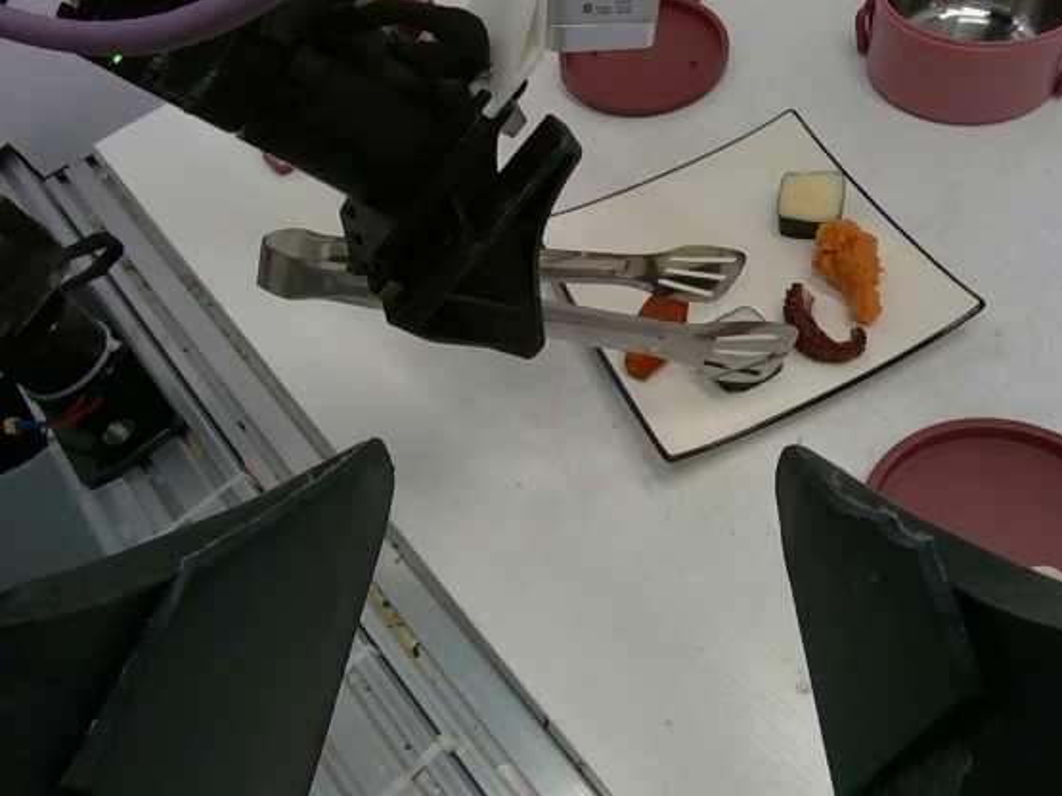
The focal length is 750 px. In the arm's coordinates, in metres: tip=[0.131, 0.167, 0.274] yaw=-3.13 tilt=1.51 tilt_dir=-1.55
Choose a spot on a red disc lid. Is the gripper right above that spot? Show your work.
Red disc lid: pixel (1015, 486)
Going straight down, the gripper lands at: (673, 724)
Error right in the image ≈ 0.187 m
Error up in the image ≈ 0.113 m
Image right, in the arm's axes = (cos(yaw), sin(yaw)) = (cos(-3.13), sin(-3.13)) = (-1.000, -0.012)
Image up, in the arm's axes = (-sin(yaw), cos(yaw)) = (0.012, -1.000)
Move = error right × image right + error up × image up = 0.187 × (-1.000, -0.012) + 0.113 × (0.012, -1.000) = (-0.186, -0.115) m
New position = tip + move = (0.131, 0.167) + (-0.186, -0.115) = (-0.055, 0.052) m
Distance to move = √((-0.186)² + (-0.115)²) = 0.219 m
Lined up (within 0.02 m)? 0.219 ≥ 0.02, so no
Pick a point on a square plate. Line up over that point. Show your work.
Square plate: pixel (720, 196)
Going straight down, the gripper lands at: (673, 724)
Error right in the image ≈ 0.048 m
Error up in the image ≈ 0.342 m
Image right, in the arm's axes = (cos(yaw), sin(yaw)) = (cos(-3.13), sin(-3.13)) = (-1.000, -0.012)
Image up, in the arm's axes = (-sin(yaw), cos(yaw)) = (0.012, -1.000)
Move = error right × image right + error up × image up = 0.048 × (-1.000, -0.012) + 0.342 × (0.012, -1.000) = (-0.044, -0.343) m
New position = tip + move = (0.131, 0.167) + (-0.044, -0.343) = (0.087, -0.176) m
Distance to move = √((-0.044)² + (-0.343)²) = 0.346 m
Lined up to begin with (within 0.02 m)? 0.346 ≥ 0.02, so no
